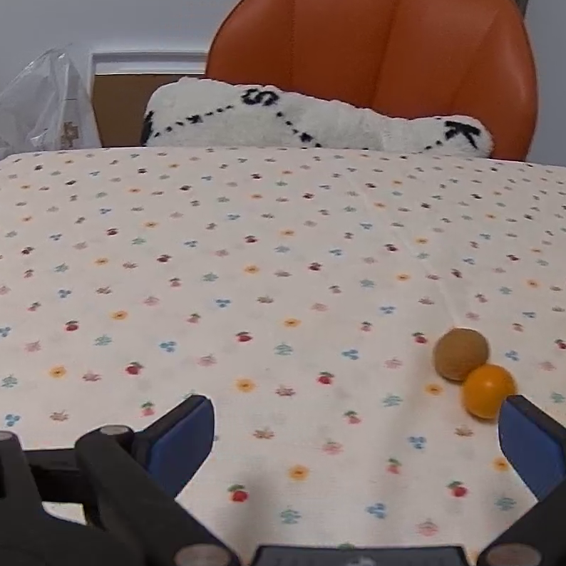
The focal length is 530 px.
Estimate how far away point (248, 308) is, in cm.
27.4
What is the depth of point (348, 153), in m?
0.458
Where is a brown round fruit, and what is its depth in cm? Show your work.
Location: (461, 349)
Endpoints: (436, 371), (482, 335)
Span in pixels = √((482 − 436)² + (371 − 335)²) = 58 px
Real span ≈ 2.8 cm
Distance = focal length × real span ÷ span in pixels = 530 × 2.8 ÷ 58 = 25.6 cm
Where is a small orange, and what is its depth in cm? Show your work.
Location: (489, 385)
Endpoints: (470, 413), (503, 368)
Span in pixels = √((503 − 470)² + (413 − 368)²) = 56 px
Real span ≈ 2.6 cm
Distance = focal length × real span ÷ span in pixels = 530 × 2.6 ÷ 56 = 24.6 cm
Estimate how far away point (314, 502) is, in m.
0.191
